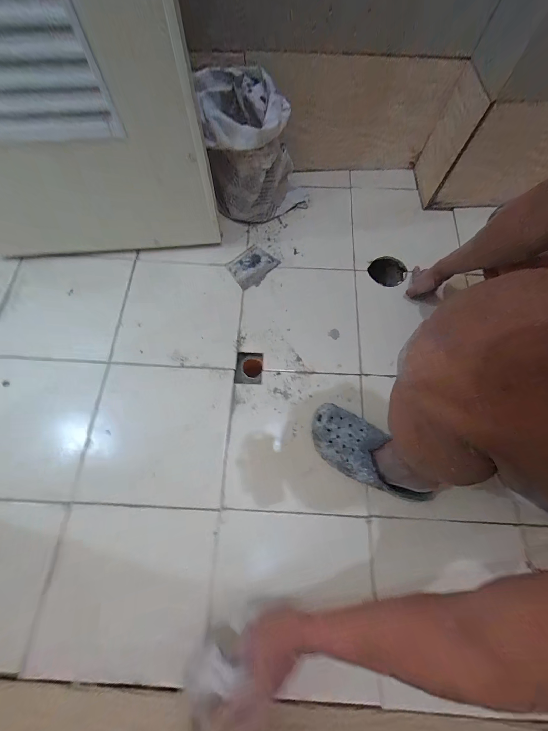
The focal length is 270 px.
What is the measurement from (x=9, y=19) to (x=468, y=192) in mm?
965

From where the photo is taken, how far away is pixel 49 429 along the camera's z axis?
2.003 feet

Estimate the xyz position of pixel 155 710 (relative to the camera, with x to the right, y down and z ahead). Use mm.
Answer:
(-179, 522, 415)

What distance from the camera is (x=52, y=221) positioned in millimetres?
646

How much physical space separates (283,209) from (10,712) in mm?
1101

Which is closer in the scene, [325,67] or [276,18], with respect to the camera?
[276,18]

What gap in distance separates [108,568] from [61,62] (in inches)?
32.88

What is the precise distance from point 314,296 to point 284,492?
0.475 m

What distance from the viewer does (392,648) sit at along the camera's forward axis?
0.286 m

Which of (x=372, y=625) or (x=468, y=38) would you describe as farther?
(x=468, y=38)

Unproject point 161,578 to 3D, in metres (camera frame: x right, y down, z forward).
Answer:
(-0.210, 0.396, 0.510)

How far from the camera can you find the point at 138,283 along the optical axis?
72.3 centimetres

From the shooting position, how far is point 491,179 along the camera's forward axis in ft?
2.368

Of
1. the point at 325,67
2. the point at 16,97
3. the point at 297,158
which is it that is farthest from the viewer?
the point at 297,158

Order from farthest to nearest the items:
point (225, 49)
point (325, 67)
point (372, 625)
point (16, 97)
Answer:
point (325, 67), point (225, 49), point (16, 97), point (372, 625)

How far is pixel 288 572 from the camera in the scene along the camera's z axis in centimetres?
51.2

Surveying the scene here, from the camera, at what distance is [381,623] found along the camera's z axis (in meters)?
0.307

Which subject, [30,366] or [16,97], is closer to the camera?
[16,97]

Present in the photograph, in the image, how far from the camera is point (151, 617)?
1.601 feet

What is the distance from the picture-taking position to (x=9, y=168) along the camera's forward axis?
0.531m

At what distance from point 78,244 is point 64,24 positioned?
425 millimetres

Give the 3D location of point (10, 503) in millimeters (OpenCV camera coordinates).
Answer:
(-530, 277, 551)

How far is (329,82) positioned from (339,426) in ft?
2.699
